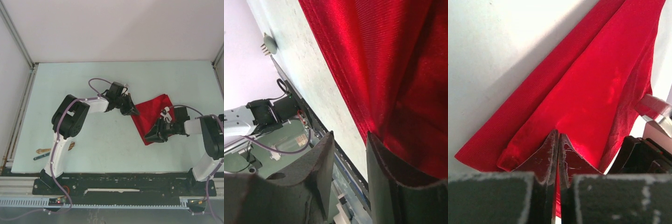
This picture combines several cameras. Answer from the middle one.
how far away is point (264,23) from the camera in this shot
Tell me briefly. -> 47.3 cm, roughly.
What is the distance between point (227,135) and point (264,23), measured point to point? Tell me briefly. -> The distance is about 27.3 cm.
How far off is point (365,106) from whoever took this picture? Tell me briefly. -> I'd say 14.3 cm.
